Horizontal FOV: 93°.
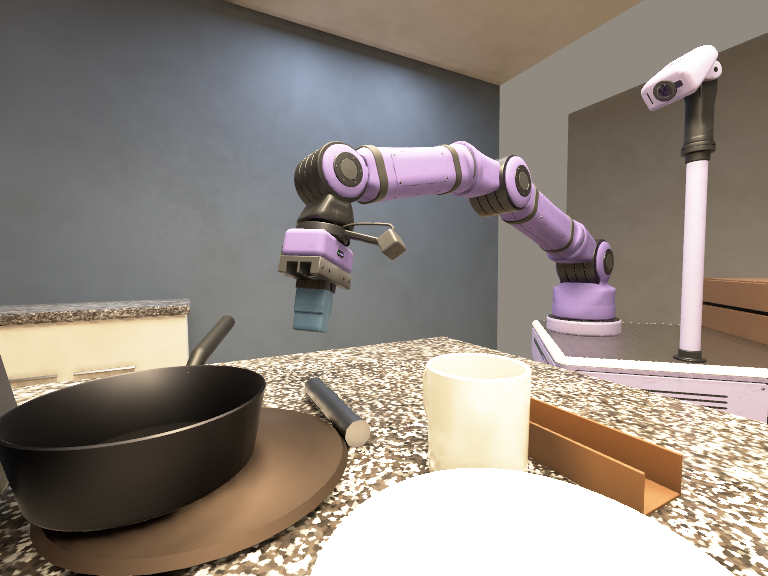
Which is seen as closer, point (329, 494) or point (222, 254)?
point (329, 494)

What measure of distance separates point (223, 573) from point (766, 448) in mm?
489

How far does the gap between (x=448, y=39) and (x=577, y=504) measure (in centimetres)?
339.8

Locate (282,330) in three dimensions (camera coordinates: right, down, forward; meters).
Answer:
(-0.759, 0.318, 2.711)

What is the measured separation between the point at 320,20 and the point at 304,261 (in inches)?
116.28

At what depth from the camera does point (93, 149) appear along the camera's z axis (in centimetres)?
214.2

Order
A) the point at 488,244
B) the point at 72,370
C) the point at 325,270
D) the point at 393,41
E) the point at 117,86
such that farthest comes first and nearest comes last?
1. the point at 488,244
2. the point at 393,41
3. the point at 117,86
4. the point at 72,370
5. the point at 325,270

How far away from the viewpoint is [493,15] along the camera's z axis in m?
2.590

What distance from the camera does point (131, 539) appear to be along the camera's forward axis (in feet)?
0.743

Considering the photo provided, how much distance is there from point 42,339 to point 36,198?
3.023ft

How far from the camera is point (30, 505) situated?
0.223 meters

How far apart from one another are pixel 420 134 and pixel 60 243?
105.74 inches

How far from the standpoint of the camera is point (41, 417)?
0.955 feet

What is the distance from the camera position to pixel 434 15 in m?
2.585

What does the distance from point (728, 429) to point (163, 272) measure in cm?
265.9

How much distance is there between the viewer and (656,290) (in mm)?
3574

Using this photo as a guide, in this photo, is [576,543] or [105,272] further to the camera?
[105,272]

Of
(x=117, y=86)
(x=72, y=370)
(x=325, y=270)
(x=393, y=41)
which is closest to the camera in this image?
(x=325, y=270)

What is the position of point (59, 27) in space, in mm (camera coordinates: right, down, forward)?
(-1833, -1472, 2046)

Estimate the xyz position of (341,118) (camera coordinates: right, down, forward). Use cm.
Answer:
(-33.4, -133.2, 284.8)

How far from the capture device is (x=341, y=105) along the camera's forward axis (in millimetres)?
2843

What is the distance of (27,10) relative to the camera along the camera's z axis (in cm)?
198.2

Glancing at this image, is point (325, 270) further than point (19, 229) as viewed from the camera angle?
No
